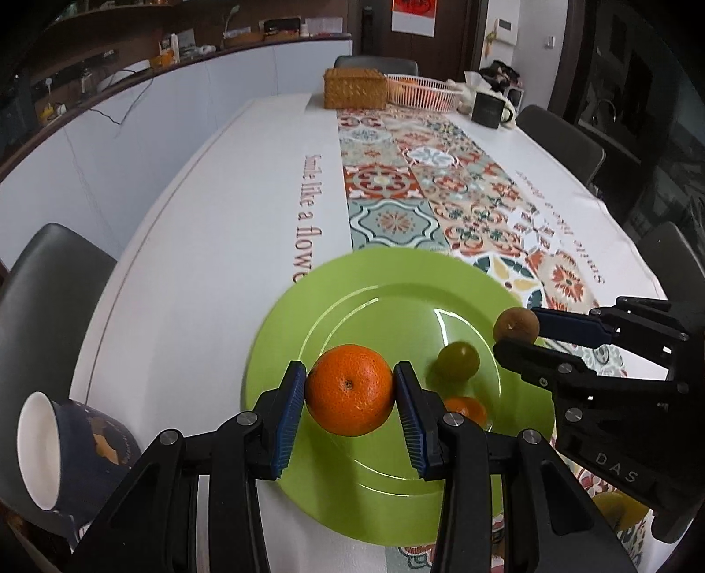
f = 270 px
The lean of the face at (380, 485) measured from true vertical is 66 deg.
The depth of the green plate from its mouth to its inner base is 0.6 inches.
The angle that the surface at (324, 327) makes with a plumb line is 62 deg.
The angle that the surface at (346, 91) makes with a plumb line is 1 deg.
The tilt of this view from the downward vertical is 38 deg.
